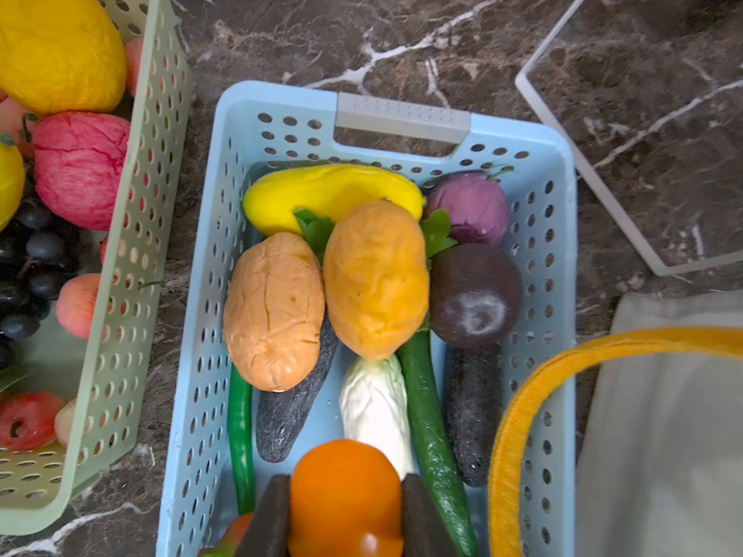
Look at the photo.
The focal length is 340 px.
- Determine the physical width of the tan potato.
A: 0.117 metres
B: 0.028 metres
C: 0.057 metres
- C
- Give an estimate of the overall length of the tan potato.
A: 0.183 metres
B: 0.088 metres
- B
